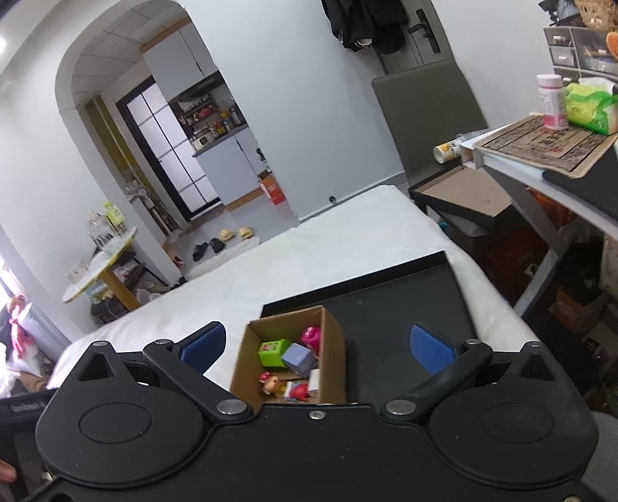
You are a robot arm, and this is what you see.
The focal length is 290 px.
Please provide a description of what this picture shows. A dark gripper with blue pads faces a small open box of colorful items and a black tray on a white-covered surface, with a chair, a cluttered desk and an arched doorway beyond.
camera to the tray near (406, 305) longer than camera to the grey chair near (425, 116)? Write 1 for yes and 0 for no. 0
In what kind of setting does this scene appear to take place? The scene appears to take place indoors, in a room of a home.
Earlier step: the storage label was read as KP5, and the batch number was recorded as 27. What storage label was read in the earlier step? KP5
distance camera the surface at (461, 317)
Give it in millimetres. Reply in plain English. About 425 mm from the camera.
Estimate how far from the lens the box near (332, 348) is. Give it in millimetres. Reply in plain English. Somewhere near 422 mm.
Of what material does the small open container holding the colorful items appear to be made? Brown cardboard
